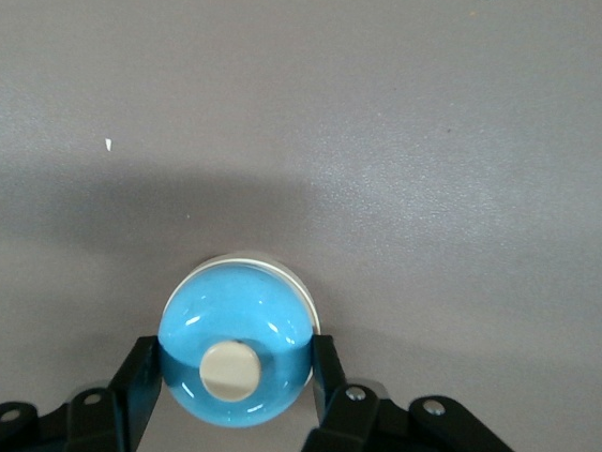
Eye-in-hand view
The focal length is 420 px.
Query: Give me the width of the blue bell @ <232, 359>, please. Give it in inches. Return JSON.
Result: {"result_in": 2}
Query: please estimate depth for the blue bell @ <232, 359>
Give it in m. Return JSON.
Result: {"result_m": 0.13}
